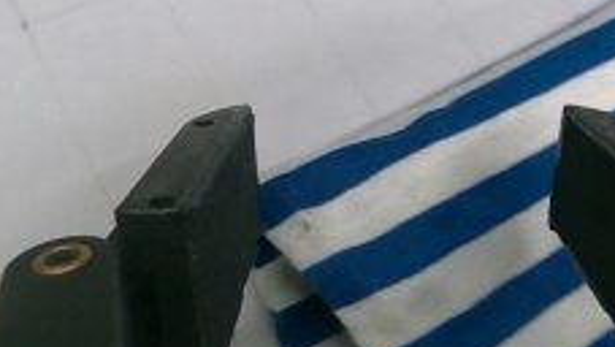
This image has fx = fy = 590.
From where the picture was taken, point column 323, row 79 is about 13.8cm away.
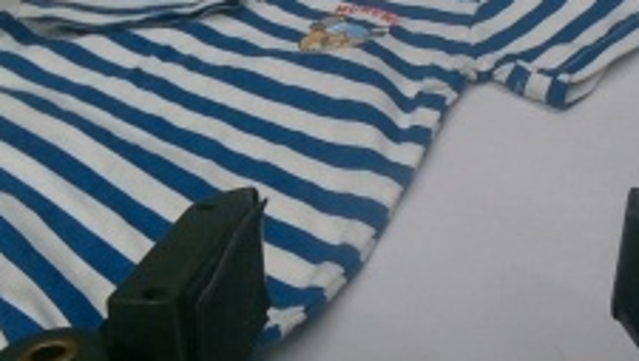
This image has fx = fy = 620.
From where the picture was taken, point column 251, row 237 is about 9.5cm away.
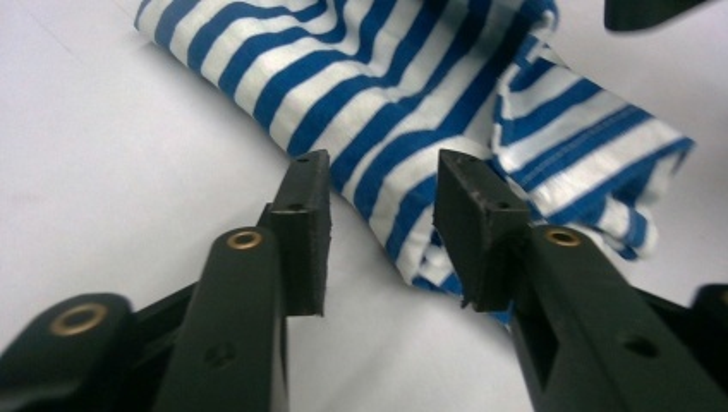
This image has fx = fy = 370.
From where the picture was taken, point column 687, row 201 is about 18.7cm away.
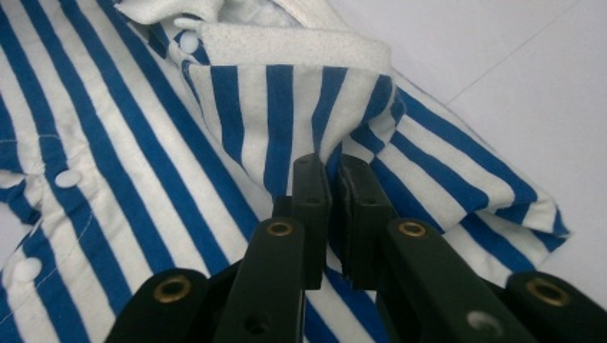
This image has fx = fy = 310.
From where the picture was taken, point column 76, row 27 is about 18.3cm away.
